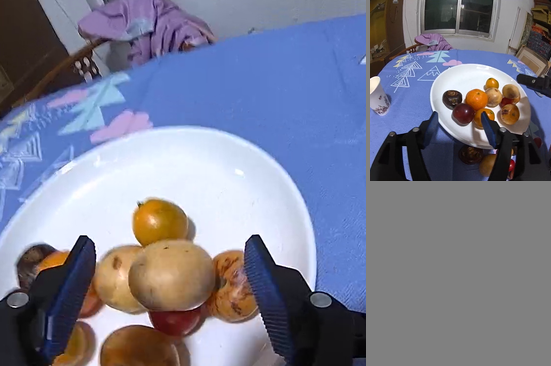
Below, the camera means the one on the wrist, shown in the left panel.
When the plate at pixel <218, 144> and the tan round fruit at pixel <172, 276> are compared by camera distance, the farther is the plate.
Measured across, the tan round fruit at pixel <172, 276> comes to 4.3 cm.
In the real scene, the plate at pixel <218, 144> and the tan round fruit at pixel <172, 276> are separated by 13.2 cm, point to point.
